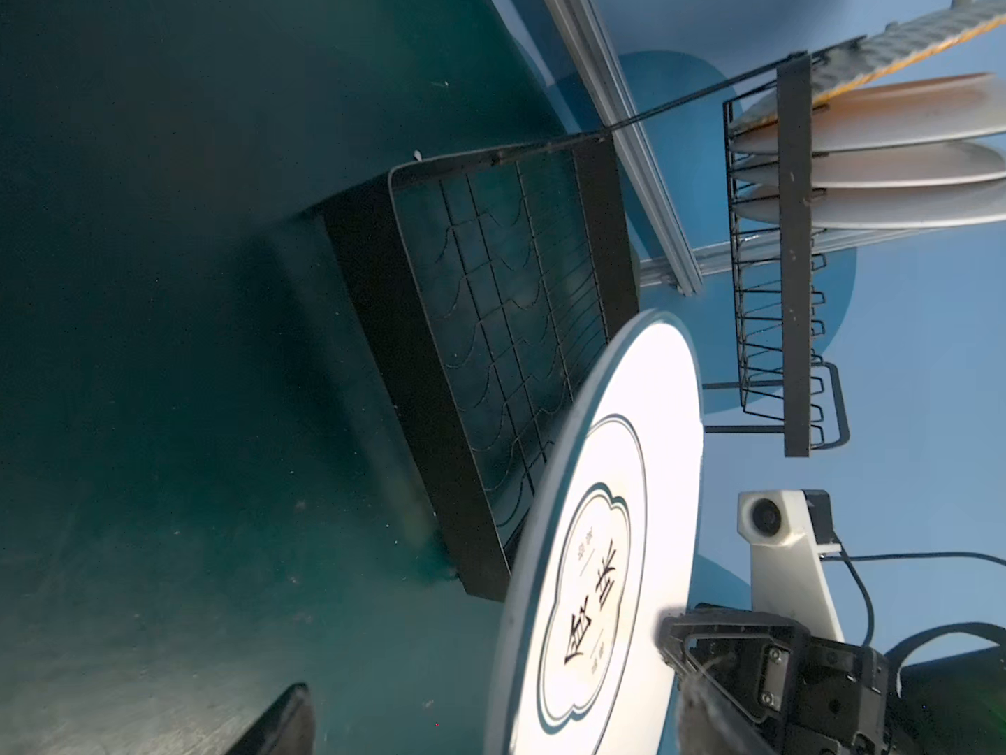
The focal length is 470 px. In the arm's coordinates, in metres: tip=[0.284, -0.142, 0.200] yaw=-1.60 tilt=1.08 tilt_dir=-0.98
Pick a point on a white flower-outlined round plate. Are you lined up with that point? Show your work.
White flower-outlined round plate: pixel (601, 573)
Going straight down, the gripper lands at: (113, 586)
Offset right in the image ≈ 0.093 m
Offset up in the image ≈ 0.007 m
Image right, in the arm's axes = (cos(yaw), sin(yaw)) = (cos(-1.60), sin(-1.60)) = (-0.029, -1.000)
Image up, in the arm's axes = (-sin(yaw), cos(yaw)) = (1.000, -0.029)
Move = offset right × image right + offset up × image up = 0.093 × (-0.029, -1.000) + 0.007 × (1.000, -0.029) = (0.004, -0.093) m
Target = tip + move = (0.284, -0.142) + (0.004, -0.093) = (0.288, -0.235) m
Length of the move = √(0.004² + (-0.093)²) = 0.093 m
Lined up (within 0.02 m)? 0.093 ≥ 0.02, so no
